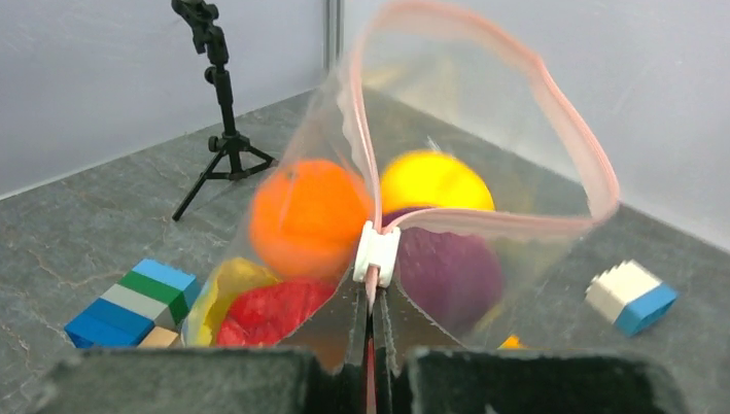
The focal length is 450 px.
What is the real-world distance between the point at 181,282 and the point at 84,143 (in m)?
0.397

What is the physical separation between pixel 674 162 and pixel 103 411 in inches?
28.02

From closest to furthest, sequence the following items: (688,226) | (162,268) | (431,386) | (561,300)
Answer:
(431,386), (162,268), (561,300), (688,226)

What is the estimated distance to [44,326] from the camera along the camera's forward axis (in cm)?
42.5

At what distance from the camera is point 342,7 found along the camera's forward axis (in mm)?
892

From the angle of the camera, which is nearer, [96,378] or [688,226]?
[96,378]

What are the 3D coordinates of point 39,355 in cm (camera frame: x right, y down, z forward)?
(-29.2, 13.4, 40.1)

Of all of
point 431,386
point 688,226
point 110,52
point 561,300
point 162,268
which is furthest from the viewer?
point 110,52

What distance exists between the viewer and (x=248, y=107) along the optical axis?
808mm

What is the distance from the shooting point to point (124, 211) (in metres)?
0.560

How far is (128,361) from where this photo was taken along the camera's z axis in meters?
0.034

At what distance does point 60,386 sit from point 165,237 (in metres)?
0.540

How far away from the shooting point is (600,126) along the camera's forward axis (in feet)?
2.092

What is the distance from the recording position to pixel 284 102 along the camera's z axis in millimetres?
822

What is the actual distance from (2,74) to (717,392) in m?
0.879

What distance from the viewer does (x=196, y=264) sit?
1.631 ft

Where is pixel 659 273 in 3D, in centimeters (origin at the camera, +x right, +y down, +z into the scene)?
(35.4, 8.0, 52.1)

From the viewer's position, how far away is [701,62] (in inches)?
20.81

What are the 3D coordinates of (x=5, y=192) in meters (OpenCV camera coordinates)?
(-0.509, -0.021, 0.639)

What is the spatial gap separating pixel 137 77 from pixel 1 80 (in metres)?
0.168

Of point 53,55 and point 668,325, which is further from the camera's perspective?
point 53,55

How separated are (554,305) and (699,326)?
15.5cm

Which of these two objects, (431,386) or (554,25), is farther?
(554,25)
